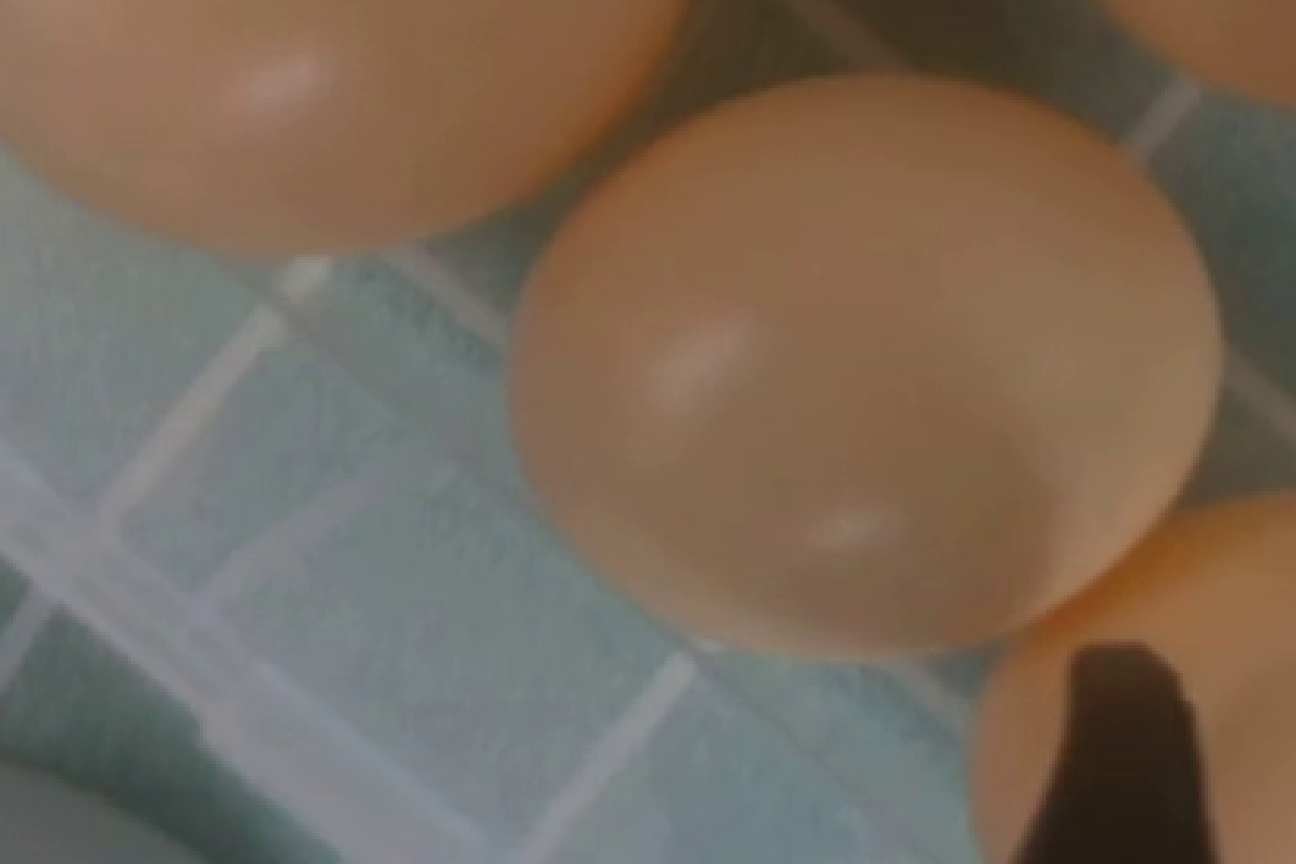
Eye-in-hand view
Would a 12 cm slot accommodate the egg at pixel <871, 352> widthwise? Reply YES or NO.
YES.
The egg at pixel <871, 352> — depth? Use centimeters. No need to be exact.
12
